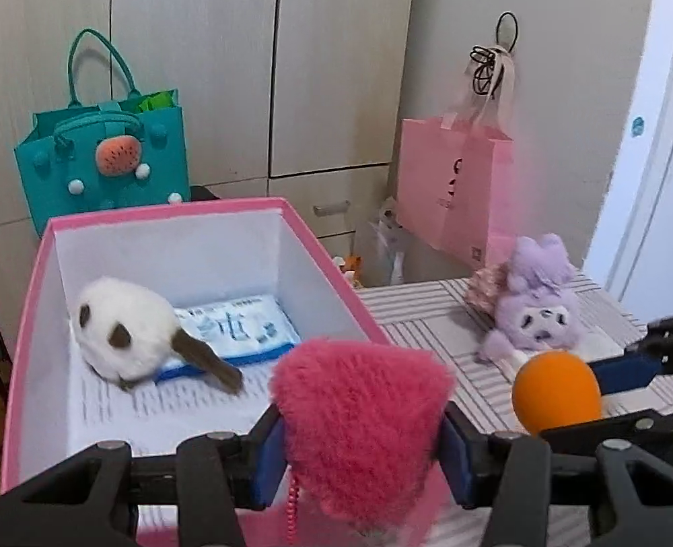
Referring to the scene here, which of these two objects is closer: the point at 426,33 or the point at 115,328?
the point at 115,328

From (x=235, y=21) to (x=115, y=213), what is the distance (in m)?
0.74

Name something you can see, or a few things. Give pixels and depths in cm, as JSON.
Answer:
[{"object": "pink box", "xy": [31, 351], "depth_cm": 25.4}, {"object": "fuzzy magenta plush", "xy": [361, 419], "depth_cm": 13.2}, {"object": "teal felt bag", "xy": [112, 163], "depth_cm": 76.2}, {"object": "purple plush", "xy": [539, 311], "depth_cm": 40.6}, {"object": "blue-and-white packet", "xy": [239, 331], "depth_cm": 41.9}, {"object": "white-and-brown plush", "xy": [132, 338], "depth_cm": 33.6}]

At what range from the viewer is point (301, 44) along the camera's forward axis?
41.03 inches

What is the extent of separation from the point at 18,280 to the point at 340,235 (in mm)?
842

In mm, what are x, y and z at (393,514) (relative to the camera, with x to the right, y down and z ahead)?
(16, 69, 132)

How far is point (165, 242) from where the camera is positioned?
40.9cm

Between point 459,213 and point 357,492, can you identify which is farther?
point 459,213

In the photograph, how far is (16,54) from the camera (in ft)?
2.47

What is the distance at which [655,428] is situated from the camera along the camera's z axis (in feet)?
0.50

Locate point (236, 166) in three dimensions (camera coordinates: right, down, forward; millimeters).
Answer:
(-229, -246, 1122)

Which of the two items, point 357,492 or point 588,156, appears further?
point 588,156

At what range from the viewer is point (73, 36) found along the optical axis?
2.611ft

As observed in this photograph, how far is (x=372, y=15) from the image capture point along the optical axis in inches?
42.71

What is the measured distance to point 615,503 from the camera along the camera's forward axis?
0.07 m

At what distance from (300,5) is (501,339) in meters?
0.89

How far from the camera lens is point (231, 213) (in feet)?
1.38

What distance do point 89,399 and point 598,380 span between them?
346mm
